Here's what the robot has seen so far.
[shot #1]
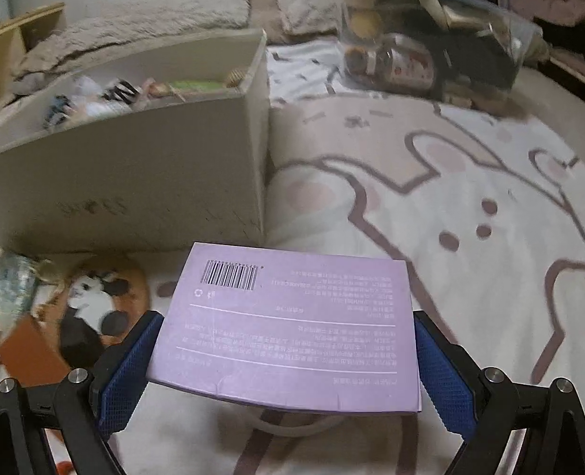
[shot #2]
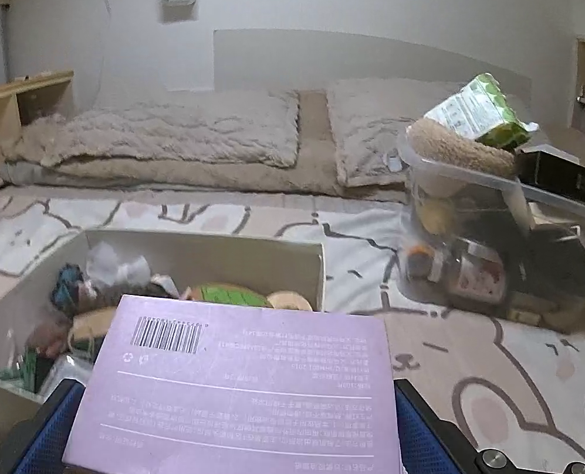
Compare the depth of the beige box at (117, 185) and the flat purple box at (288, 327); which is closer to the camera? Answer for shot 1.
flat purple box
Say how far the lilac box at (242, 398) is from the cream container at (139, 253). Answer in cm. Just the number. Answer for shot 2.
36.5
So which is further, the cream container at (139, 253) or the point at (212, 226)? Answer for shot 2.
point at (212, 226)
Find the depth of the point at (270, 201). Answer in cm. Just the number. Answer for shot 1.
24.4
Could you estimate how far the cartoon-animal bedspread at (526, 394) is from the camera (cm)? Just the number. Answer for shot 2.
33.3
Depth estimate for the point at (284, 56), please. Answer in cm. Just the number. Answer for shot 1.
53.0
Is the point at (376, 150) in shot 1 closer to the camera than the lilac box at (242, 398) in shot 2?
no
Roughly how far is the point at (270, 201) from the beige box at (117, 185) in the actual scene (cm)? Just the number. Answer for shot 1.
12.6
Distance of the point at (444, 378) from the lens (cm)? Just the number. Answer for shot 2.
36.4
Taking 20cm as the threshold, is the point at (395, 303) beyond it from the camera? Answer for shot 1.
no
